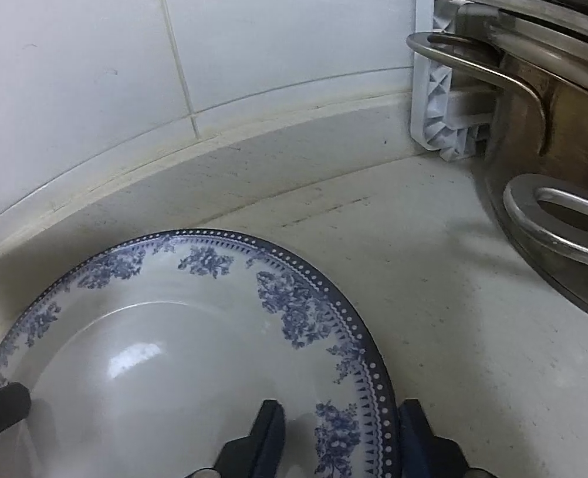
Of point (308, 293) and point (230, 37), the one in front from the camera's view is point (308, 293).
Of point (191, 64) and point (221, 202), the one in front from the camera's view is point (191, 64).
Of point (62, 298) and point (531, 326), the one in front from the camera's view is point (531, 326).
In camera coordinates, point (335, 453) has a depth of 3.8 inches.
distance from point (531, 326) to point (335, 453) is roughly 3.9 inches
